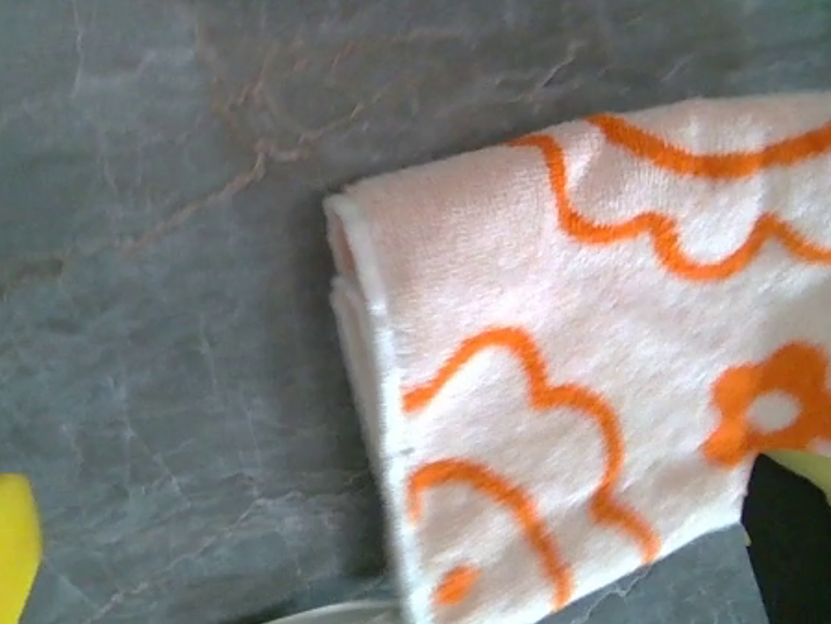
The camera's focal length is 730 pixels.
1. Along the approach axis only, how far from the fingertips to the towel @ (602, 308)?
10.9 cm
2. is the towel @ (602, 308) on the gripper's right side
yes
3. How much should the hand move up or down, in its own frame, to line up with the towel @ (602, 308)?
down: 4.1 cm
